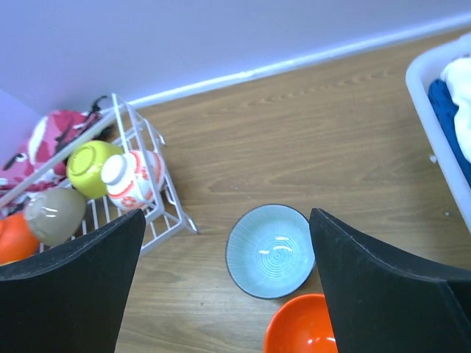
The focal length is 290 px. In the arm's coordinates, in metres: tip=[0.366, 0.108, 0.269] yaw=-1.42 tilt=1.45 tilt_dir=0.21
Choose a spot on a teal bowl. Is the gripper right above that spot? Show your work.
Teal bowl: pixel (266, 251)
Going straight down, the gripper lands at: (320, 297)
Gap right in the image: about -0.059 m
Gap up in the image: about 0.060 m
Image right, in the arm's axes = (cos(yaw), sin(yaw)) = (cos(-1.42), sin(-1.42)) = (0.150, -0.989)
Image up, in the arm's axes = (-sin(yaw), cos(yaw)) = (0.989, 0.150)
Move = gap right * image right + gap up * image up = -0.059 * (0.150, -0.989) + 0.060 * (0.989, 0.150) = (0.050, 0.067) m
Target = tip + move = (0.366, 0.108) + (0.050, 0.067) = (0.416, 0.175) m
Distance to move = sqrt(0.050^2 + 0.067^2) = 0.084 m
Lined up (within 0.02 m)? 0.084 >= 0.02, so no
